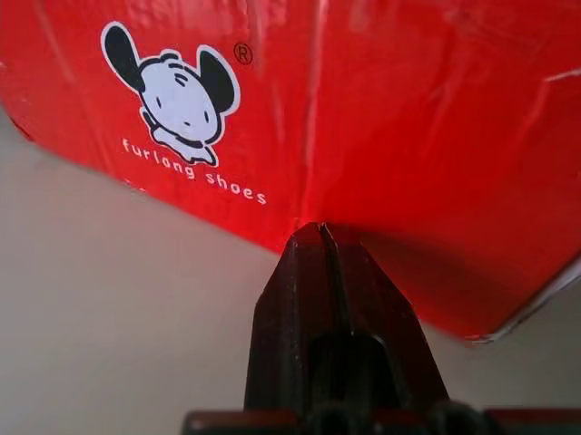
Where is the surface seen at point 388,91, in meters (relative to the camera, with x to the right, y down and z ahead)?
(0.018, -0.023, 0.066)

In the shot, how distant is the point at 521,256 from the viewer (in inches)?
2.95

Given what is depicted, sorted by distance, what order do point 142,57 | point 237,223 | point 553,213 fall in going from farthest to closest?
point 237,223
point 142,57
point 553,213

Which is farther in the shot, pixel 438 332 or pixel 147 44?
pixel 438 332

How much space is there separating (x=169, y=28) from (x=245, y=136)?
0.029 m

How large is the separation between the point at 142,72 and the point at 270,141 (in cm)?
3.8

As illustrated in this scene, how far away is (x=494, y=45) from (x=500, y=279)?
5.2 cm

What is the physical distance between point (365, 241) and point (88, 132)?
0.100m

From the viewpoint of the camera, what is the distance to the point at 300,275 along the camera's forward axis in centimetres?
6.8

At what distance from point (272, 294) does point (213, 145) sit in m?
0.048

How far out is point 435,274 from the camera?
0.090 meters

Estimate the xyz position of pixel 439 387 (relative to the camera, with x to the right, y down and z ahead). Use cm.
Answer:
(2.4, 2.7, 5.7)

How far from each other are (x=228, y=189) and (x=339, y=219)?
36mm

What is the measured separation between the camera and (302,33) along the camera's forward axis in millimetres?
66

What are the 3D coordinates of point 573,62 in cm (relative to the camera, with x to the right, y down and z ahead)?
(4.2, -2.3, 5.2)

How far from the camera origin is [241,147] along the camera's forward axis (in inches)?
3.66

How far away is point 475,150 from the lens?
0.065m

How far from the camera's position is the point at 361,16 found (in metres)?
0.061

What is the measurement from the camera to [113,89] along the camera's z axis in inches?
3.94

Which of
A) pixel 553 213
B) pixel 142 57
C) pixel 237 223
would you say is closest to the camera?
pixel 553 213

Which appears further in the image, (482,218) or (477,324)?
(477,324)

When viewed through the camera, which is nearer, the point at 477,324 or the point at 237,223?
the point at 477,324

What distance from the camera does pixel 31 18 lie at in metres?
0.097
